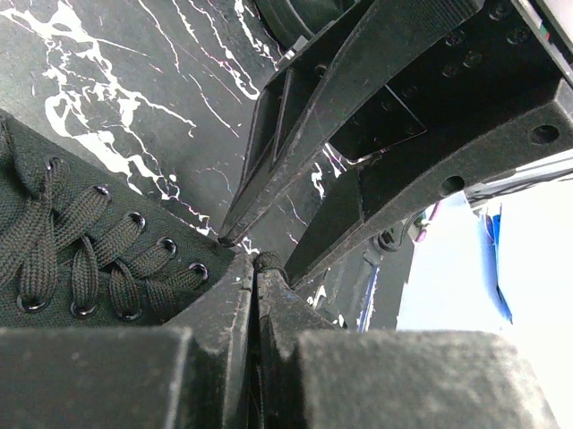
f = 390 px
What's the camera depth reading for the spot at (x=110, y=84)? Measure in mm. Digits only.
205
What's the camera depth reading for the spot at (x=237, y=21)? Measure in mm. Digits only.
311
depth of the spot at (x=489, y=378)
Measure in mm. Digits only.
32
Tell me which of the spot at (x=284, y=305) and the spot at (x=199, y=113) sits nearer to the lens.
spot at (x=284, y=305)
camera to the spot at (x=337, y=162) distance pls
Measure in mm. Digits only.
386
